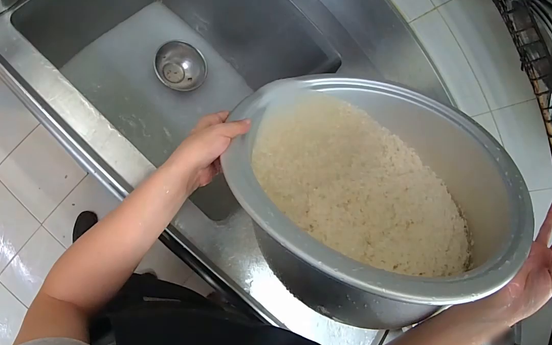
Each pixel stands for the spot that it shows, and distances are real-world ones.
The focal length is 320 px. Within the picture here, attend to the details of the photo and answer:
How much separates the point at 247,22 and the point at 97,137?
55.3 centimetres

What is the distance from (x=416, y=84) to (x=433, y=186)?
0.360 meters

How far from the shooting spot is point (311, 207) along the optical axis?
1.419ft

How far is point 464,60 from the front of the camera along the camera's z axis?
63.9 cm

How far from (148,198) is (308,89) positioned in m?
0.322

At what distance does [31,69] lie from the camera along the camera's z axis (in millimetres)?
338

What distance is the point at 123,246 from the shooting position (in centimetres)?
27.4

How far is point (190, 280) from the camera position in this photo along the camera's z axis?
1219 mm

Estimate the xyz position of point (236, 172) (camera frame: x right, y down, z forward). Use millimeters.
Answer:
(-40, 0, 318)

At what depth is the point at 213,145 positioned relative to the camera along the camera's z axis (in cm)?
32.5

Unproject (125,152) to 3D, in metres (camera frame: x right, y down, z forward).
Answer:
(-0.210, -0.030, 0.406)

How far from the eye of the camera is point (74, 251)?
0.253m

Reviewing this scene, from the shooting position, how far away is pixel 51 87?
353 mm

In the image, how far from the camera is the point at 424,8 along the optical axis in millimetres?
614

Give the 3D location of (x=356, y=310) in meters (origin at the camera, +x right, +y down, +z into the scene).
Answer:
(0.090, 0.138, 0.299)
